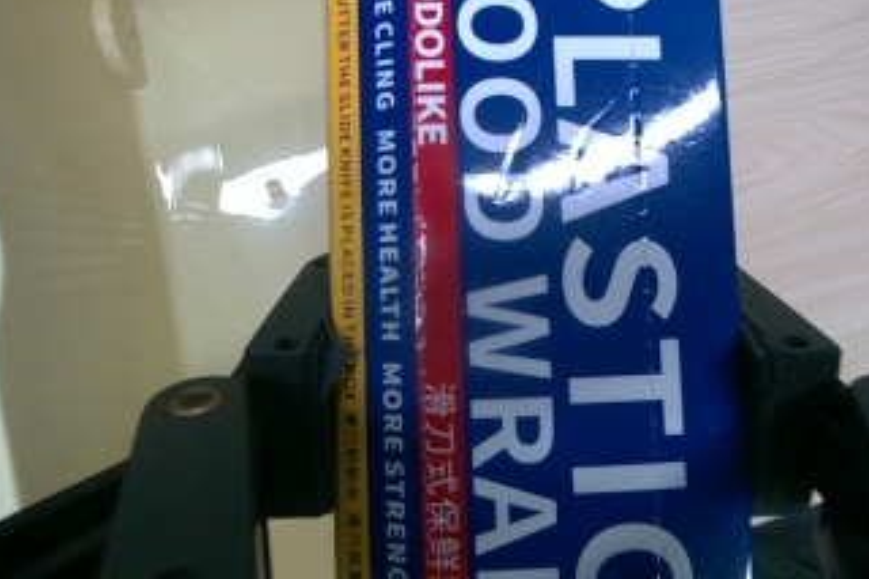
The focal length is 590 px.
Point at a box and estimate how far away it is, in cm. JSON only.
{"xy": [536, 300], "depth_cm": 8.0}
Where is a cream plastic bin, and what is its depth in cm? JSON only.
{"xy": [104, 53], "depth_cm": 31.3}
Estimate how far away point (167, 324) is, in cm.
32.5
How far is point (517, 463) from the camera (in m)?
0.078
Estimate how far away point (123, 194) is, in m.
0.305
